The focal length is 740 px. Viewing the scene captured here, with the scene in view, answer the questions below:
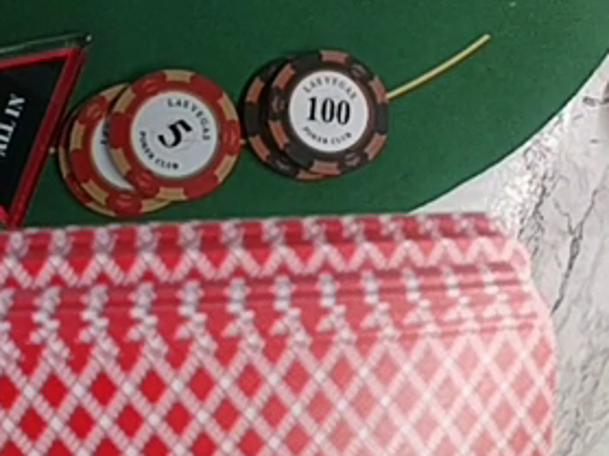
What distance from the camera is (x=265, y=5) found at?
0.765 feet

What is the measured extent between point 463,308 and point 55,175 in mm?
181

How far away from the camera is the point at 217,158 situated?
0.220 m

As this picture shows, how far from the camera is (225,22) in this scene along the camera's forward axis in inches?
9.07

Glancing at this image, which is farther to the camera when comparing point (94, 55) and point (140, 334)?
point (94, 55)

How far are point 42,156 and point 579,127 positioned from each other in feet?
0.615

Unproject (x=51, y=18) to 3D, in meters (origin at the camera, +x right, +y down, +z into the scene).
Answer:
(-0.080, -0.067, 0.219)

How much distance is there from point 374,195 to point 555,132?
74mm

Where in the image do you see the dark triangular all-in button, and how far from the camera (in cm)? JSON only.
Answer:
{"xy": [1, 118], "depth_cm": 21.1}

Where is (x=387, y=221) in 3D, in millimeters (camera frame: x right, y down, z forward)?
(8, -1, 70)

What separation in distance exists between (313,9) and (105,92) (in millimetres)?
74

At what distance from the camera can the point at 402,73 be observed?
0.243 m

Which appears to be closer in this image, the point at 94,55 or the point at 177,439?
the point at 177,439

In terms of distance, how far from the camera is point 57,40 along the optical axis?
216 millimetres

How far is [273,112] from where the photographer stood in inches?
8.88

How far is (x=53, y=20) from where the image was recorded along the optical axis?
219mm

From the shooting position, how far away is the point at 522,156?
9.97 inches

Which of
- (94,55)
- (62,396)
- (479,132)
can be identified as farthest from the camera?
(479,132)
